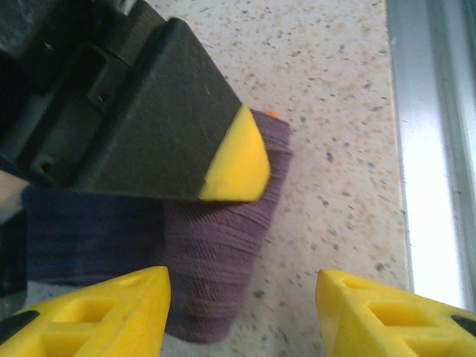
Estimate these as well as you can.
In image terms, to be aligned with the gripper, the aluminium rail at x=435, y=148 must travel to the left.
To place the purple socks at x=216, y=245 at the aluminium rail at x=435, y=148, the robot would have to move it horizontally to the right in the image.
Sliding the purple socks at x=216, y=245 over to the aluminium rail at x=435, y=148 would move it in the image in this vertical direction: up.
